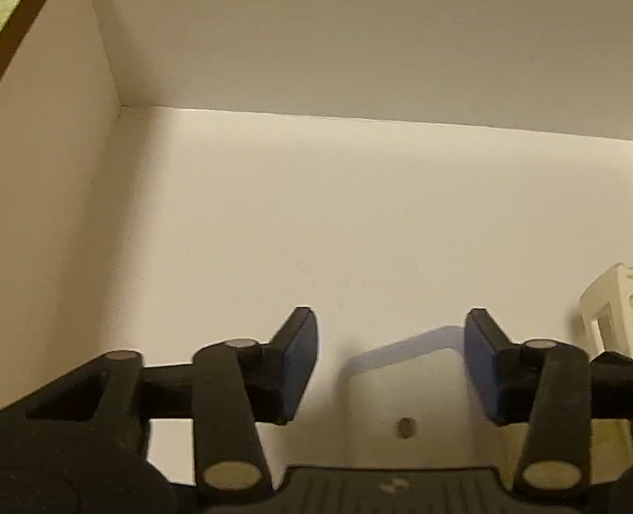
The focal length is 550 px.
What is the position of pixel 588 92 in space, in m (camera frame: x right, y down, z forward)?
(0.148, -0.088, 0.262)

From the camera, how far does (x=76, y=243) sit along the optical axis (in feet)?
0.782

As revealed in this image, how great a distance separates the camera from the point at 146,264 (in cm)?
25.0

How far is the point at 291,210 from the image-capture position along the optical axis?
266mm

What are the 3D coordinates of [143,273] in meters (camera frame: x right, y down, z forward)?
(-0.081, 0.009, 0.247)

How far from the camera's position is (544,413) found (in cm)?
7.5

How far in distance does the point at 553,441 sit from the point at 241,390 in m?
0.050

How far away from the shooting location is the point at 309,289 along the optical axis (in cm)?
24.8

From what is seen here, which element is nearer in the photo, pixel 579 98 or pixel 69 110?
pixel 69 110

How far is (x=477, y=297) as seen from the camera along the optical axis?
0.249 metres

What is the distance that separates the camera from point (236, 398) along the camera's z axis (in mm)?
86

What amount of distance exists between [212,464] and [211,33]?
8.75 inches

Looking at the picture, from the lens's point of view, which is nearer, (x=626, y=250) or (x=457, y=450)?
(x=457, y=450)

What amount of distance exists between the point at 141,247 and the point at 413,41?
163mm

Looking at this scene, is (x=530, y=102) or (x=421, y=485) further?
(x=530, y=102)

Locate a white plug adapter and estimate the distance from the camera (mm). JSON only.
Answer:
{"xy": [408, 384], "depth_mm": 230}

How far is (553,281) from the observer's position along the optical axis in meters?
0.254

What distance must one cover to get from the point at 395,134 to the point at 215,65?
0.103m
